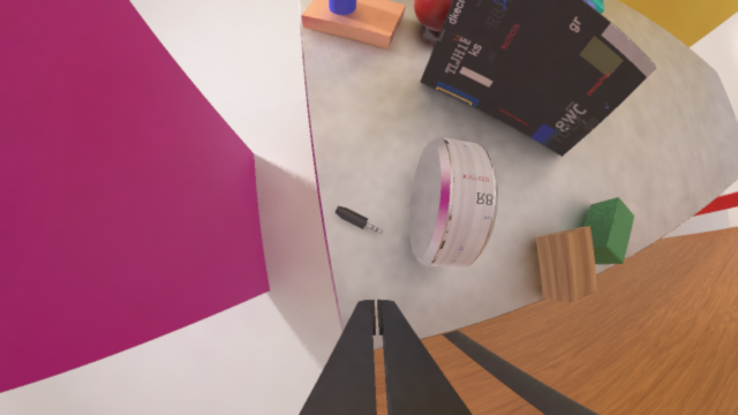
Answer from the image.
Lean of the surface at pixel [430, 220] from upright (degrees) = 0
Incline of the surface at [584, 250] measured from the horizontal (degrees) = 0
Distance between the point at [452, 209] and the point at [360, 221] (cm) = 9
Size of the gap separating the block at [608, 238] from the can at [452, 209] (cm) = 15
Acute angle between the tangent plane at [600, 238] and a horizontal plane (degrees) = 90
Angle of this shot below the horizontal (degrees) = 80
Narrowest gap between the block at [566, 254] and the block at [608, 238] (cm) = 2
